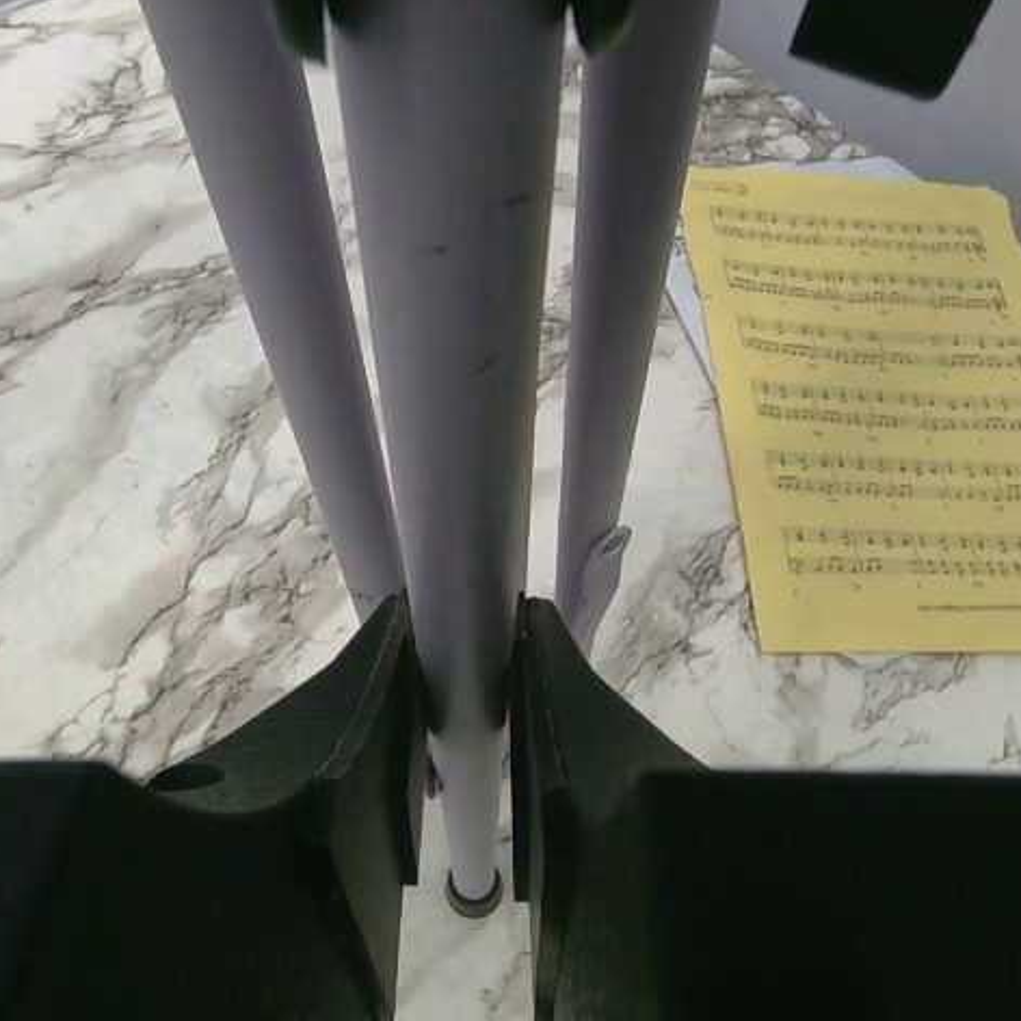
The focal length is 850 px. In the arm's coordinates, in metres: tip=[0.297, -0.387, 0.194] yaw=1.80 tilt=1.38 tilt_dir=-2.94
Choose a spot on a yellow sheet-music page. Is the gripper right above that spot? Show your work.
Yellow sheet-music page: pixel (942, 500)
Spot straight below the gripper: (470, 619)
Gap right in the picture ≈ 0.246 m
Gap up in the picture ≈ 0.149 m
Picture right, in the arm's axes = (cos(yaw), sin(yaw)) = (cos(1.80), sin(1.80)) = (-0.227, 0.974)
Picture up, in the arm's axes = (-sin(yaw), cos(yaw)) = (-0.974, -0.227)
Move = gap right × picture right + gap up × picture up = 0.246 × (-0.227, 0.974) + 0.149 × (-0.974, -0.227) = (-0.201, 0.206) m
New position = tip + move = (0.297, -0.387) + (-0.201, 0.206) = (0.096, -0.181) m
Distance to move = √((-0.201)² + 0.206²) = 0.288 m
Lined up (within 0.02 m)? 0.288 ≥ 0.02, so no
